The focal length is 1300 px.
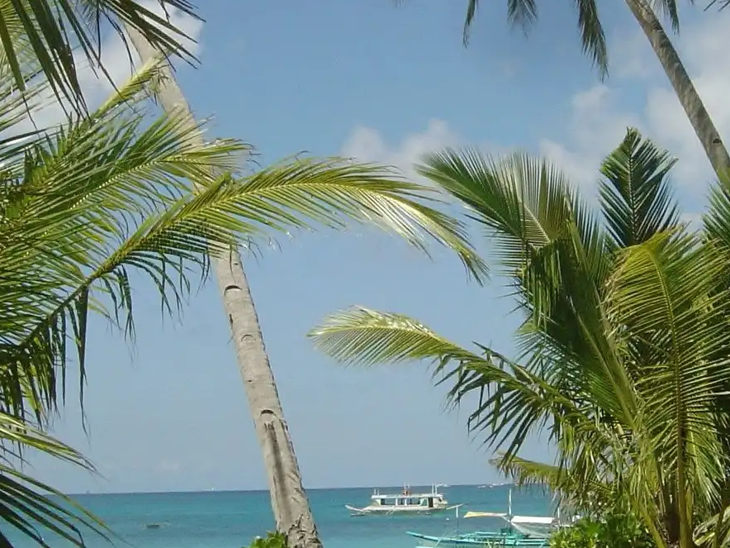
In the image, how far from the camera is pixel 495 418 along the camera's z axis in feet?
31.1

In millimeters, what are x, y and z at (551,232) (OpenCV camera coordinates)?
(1429, -316, 9902)

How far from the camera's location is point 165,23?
3360mm

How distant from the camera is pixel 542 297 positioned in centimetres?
915

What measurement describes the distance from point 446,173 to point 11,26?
3.82m

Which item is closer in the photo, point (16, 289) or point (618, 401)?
point (16, 289)

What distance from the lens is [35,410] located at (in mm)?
7377

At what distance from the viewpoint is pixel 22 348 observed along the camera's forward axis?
23.4 ft

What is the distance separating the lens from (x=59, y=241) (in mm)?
6870

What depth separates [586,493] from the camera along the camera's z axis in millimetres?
9611

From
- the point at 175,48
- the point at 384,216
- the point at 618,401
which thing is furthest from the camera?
the point at 618,401

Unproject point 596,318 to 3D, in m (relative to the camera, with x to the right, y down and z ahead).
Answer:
(1.61, 0.31, 8.96)

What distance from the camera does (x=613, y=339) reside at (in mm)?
8948

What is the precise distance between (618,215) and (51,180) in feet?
15.7

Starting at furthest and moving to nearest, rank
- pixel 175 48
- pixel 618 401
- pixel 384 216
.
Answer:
1. pixel 618 401
2. pixel 384 216
3. pixel 175 48

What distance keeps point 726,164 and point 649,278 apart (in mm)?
7678

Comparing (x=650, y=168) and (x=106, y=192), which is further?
(x=650, y=168)

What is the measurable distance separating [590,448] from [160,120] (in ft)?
13.1

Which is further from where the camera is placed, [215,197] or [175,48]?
[215,197]

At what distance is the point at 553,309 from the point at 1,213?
3.97 meters

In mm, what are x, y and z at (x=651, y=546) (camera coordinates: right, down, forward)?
(2399, 2287, 10796)

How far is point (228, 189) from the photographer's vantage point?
704 cm

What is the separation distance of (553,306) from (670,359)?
3.05 feet
